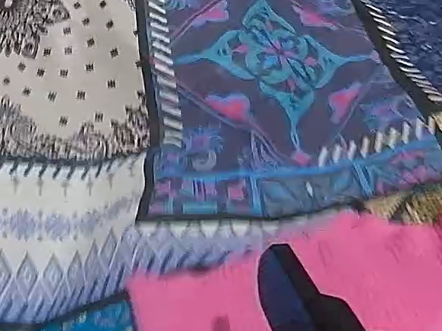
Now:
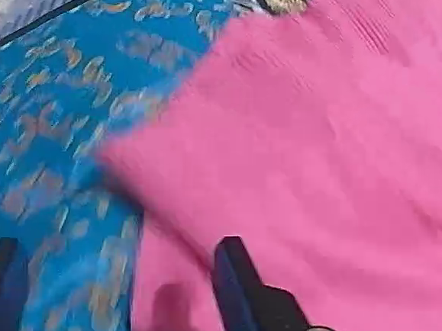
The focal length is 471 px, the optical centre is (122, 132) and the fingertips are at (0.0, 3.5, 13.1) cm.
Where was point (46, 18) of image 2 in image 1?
[124, 295]
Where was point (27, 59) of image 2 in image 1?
out of view
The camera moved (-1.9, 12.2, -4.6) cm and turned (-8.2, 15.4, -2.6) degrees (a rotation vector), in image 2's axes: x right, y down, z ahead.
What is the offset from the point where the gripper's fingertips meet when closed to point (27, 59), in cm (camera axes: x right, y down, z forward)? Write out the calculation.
Same point in image 1: out of view, so can't triangulate
Depth by eye ≈ 27.1 cm
Right of the camera ≈ -5.6 cm
Down from the camera ≈ -4.3 cm
From the fingertips = (right, down, depth) - fingertips = (-5.6, -4.3, 27.1) - (0.0, 3.5, 13.1) = (-5.6, -7.8, 14.0) cm
Between the fingers? no
